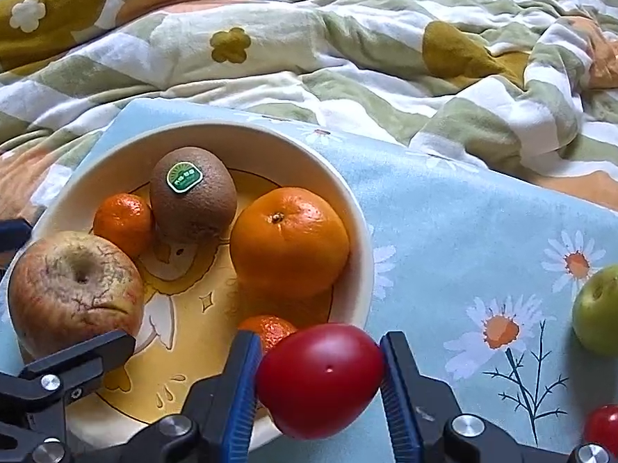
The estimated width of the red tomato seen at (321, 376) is 3cm.
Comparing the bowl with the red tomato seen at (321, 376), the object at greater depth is the bowl.
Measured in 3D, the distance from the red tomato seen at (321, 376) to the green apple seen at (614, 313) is 17cm.
